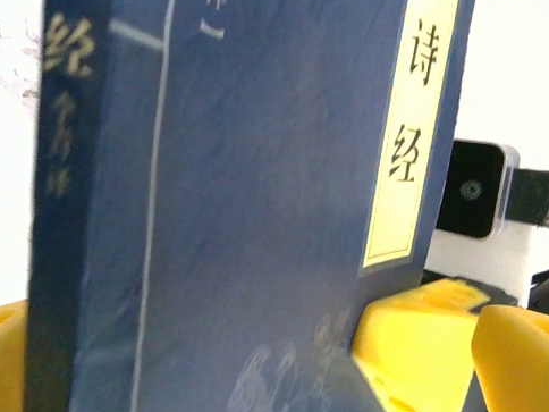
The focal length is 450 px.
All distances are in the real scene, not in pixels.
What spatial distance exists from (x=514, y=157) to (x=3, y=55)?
0.942 feet

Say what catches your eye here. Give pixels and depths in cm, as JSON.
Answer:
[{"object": "book", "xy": [246, 202], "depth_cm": 7.0}]

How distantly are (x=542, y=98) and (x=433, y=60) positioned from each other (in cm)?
59.1

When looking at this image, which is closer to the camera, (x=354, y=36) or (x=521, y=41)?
(x=354, y=36)

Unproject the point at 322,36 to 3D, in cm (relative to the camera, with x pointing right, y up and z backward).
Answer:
(0.9, 3.0, -7.9)

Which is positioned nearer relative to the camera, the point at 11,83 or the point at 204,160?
the point at 204,160

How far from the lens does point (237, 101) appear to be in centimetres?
6.3

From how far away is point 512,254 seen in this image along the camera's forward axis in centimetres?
18.4

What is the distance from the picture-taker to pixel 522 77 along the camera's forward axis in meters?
0.619

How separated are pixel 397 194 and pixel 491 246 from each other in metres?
0.090

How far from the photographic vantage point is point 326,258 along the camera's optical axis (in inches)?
3.84

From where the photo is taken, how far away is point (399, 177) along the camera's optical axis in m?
0.121

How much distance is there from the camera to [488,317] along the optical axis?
9.1 centimetres

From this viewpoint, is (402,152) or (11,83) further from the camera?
(11,83)

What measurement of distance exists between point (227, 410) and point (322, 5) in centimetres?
7.2

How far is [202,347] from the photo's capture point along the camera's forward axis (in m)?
0.068

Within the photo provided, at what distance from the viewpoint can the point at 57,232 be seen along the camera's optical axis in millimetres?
47

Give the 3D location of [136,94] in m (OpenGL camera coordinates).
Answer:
(-0.015, 0.012, -0.048)
